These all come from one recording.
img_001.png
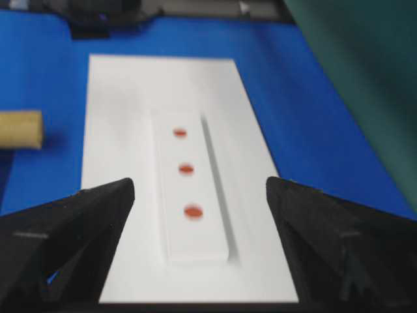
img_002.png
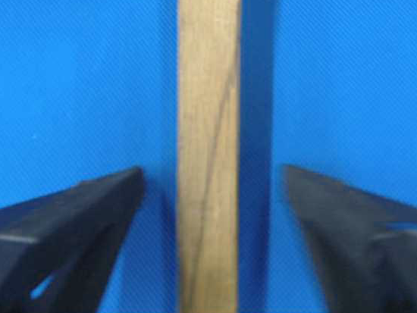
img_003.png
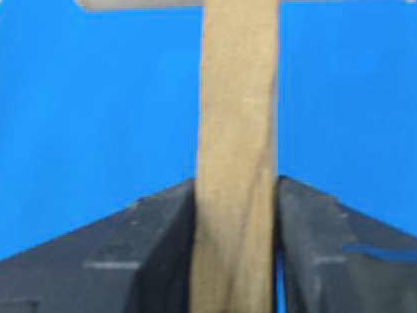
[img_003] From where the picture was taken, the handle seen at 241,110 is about 14.2cm away.
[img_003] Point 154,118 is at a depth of 35.2cm.
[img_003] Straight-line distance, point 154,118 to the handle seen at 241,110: 21.4cm.
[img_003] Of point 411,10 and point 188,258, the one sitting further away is point 411,10.
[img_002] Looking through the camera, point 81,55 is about 16.5cm away.
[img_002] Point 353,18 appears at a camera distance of 17.2cm.
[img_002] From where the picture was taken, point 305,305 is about 16.1cm away.
